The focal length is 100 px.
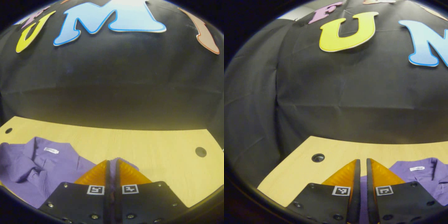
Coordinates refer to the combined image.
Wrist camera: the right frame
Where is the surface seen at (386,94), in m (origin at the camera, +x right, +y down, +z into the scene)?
(0.158, -0.064, 0.280)

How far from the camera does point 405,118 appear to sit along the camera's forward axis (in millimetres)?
274

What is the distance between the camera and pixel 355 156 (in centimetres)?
30.2

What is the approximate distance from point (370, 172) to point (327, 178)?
225mm

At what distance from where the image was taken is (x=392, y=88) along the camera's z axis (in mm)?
259

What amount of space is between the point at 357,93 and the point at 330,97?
129 millimetres

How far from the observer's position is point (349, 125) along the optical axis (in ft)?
1.419

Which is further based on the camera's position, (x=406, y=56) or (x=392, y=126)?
(x=392, y=126)

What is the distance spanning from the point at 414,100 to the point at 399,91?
0.188 feet

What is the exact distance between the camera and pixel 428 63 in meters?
0.153

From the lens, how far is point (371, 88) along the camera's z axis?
30.1cm

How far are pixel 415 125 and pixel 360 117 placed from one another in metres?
0.217

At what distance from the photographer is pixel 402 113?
10.83 inches

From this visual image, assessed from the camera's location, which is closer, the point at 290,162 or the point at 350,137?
the point at 290,162

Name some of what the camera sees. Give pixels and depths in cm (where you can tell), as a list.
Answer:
- small white neck label (416, 168): 17.7 cm
- purple garment (444, 180)

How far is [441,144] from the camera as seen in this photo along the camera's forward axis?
0.214 m

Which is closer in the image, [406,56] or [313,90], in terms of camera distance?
[406,56]

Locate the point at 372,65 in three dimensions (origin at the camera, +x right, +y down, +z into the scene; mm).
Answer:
(102, -166, 262)
